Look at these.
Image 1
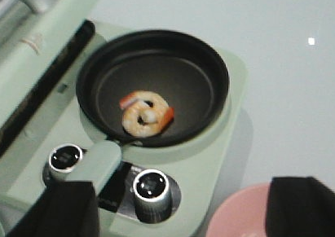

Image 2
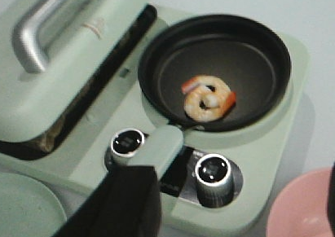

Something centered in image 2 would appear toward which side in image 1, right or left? Left
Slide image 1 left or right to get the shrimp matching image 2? Right
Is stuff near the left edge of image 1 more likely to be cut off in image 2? No
